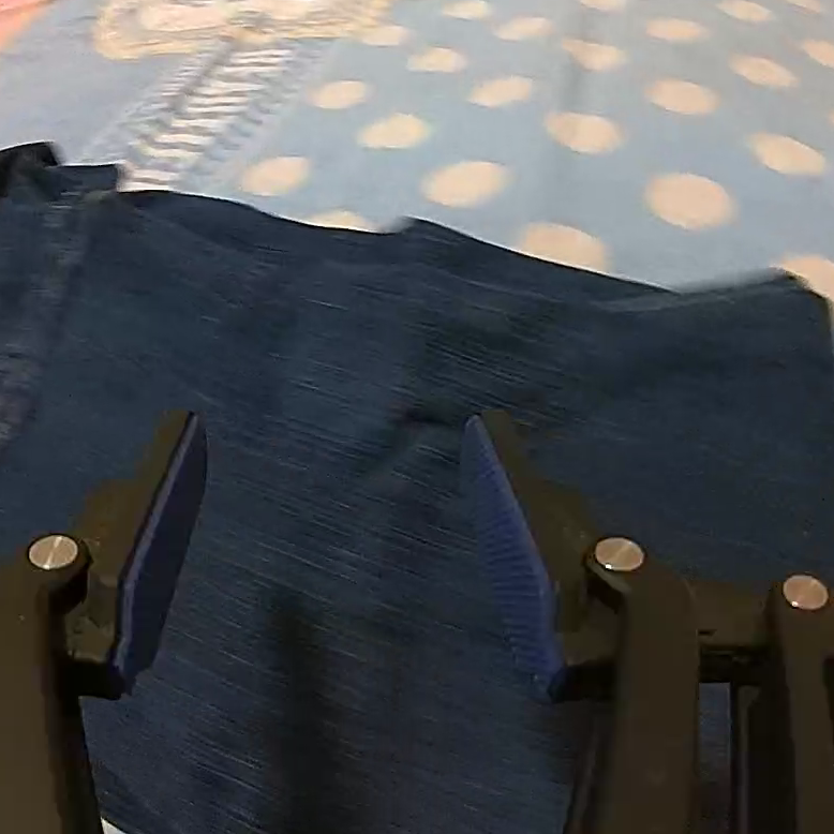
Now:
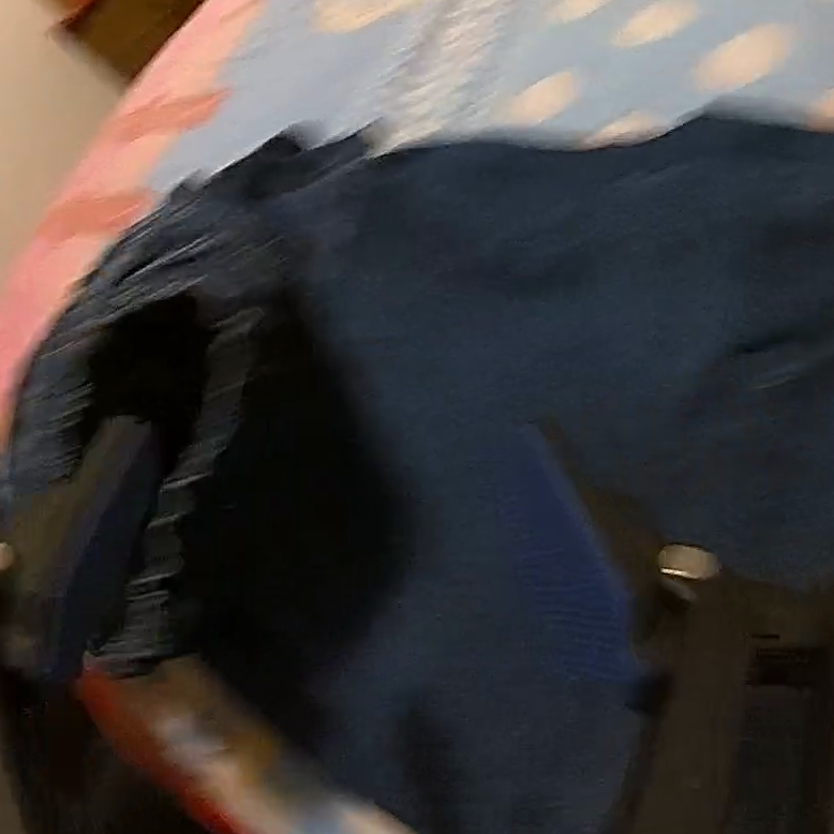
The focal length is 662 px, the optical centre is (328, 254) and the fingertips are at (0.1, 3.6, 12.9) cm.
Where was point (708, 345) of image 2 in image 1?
[383, 412]
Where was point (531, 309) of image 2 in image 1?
[231, 357]
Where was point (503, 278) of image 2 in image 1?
[212, 323]
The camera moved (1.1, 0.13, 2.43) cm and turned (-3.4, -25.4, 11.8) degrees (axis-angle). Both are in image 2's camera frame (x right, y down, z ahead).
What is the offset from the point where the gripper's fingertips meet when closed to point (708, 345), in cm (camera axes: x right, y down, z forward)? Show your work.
Match in image 1: (383, 412)
Lens distortion: too large to triangulate
Depth ≈ 13.3 cm
Right of the camera ≈ 8.7 cm
Down from the camera ≈ 2.1 cm
From the fingertips = (right, down, depth) − fingertips = (8.7, 2.1, 13.3) − (0.1, 3.6, 12.9) = (8.6, -1.5, 0.4) cm
Is that point where the fingertips would close? no
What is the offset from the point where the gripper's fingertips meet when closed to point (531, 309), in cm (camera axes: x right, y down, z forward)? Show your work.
Match in image 1: (231, 357)
Lens distortion: too large to triangulate
Depth ≈ 17.8 cm
Right of the camera = (x − centre x) × depth ÷ focal length = (531 − 328) × 17.8 ÷ 662 = 5.5 cm
Down from the camera = (y − centre y) × depth ÷ focal length = (309 − 254) × 17.8 ÷ 662 = 1.5 cm
From the fingertips = (right, down, depth) − fingertips = (5.5, 1.5, 17.8) − (0.1, 3.6, 12.9) = (5.4, -2.1, 4.9) cm
Is that point where the fingertips would close? no
